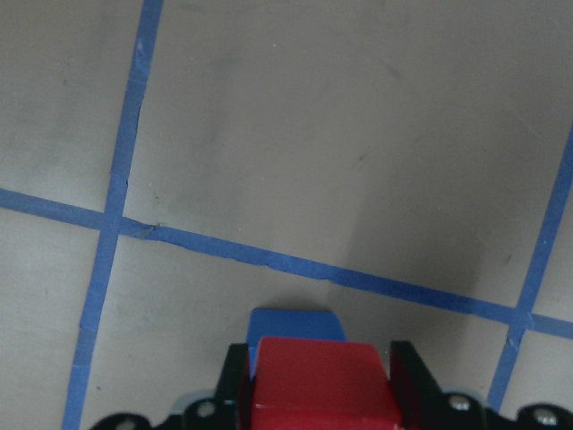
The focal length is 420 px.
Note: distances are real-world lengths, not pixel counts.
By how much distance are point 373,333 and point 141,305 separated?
0.432 feet

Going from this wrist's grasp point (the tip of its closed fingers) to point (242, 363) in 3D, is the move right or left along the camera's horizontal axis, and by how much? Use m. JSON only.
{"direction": "left", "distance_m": 0.027}

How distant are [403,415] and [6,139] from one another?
0.229 m

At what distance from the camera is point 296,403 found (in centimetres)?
13.2

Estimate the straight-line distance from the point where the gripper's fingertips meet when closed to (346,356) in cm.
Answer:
1.2

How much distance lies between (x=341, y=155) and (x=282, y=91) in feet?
0.151

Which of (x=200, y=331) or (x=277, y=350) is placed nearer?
(x=277, y=350)

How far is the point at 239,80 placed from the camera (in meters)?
0.218

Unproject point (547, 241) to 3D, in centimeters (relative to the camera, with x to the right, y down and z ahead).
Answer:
(14.6, 1.5, 23.4)

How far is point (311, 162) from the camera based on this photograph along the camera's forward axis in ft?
0.738

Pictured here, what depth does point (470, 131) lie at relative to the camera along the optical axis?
0.739 feet

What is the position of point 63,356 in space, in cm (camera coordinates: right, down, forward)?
(-12.7, 8.0, 23.4)

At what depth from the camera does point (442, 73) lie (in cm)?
22.1

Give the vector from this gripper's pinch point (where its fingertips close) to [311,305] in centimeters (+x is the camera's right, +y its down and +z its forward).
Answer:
(0.1, -0.7, 7.4)

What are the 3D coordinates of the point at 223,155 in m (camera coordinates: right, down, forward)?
(-0.035, -0.032, 0.223)

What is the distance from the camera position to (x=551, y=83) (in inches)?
8.81

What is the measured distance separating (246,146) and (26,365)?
17.5 centimetres

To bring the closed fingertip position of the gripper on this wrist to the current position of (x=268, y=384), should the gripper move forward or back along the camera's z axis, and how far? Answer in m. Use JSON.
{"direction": "back", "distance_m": 0.021}

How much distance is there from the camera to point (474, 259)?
0.234m

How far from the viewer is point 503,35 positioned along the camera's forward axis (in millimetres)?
220

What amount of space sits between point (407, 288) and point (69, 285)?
0.616 ft

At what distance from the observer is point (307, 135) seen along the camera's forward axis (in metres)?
0.223

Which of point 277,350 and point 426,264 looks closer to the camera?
point 277,350

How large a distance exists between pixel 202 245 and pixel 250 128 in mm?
68

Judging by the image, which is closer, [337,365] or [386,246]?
[337,365]
